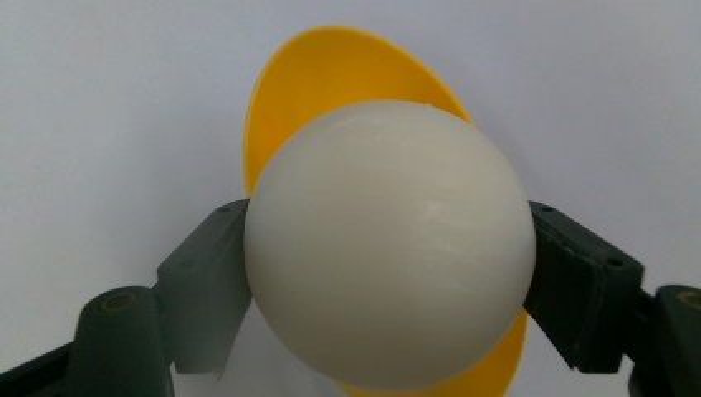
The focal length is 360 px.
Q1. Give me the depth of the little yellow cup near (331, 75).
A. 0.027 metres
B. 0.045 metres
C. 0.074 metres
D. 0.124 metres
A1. D

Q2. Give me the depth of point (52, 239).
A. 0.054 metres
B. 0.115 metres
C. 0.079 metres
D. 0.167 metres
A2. D

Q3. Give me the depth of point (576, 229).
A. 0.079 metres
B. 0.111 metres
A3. A

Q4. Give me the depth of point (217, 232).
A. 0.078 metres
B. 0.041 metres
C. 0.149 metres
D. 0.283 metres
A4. A

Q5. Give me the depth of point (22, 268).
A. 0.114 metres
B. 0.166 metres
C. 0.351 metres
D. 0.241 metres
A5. B

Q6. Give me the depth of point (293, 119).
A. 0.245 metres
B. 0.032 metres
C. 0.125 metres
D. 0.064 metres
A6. C

